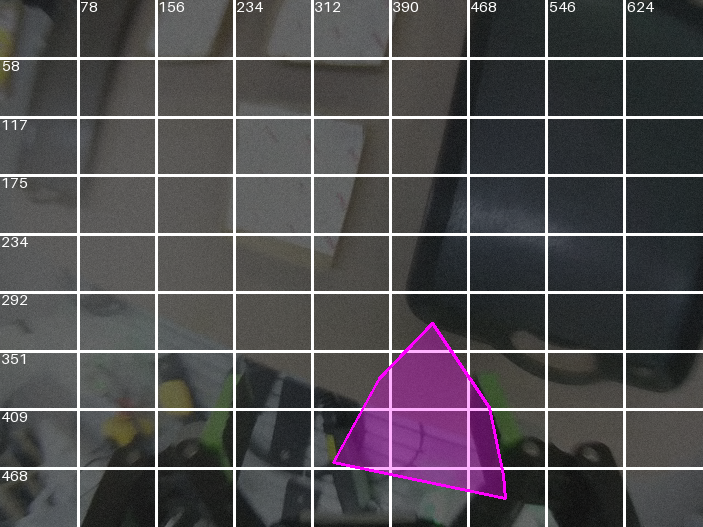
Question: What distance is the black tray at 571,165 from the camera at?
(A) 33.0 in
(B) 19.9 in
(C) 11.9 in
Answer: (C) 11.9 in

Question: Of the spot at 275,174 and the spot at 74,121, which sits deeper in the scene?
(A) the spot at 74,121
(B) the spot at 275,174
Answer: (A) the spot at 74,121

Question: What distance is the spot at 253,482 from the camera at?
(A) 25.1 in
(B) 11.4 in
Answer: (A) 25.1 in

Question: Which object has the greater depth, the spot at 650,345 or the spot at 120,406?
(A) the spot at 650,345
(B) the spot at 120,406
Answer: (B) the spot at 120,406

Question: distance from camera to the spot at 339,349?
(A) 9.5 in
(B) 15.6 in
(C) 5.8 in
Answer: (B) 15.6 in

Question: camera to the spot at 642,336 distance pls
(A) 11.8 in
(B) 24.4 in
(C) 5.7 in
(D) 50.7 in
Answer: (A) 11.8 in

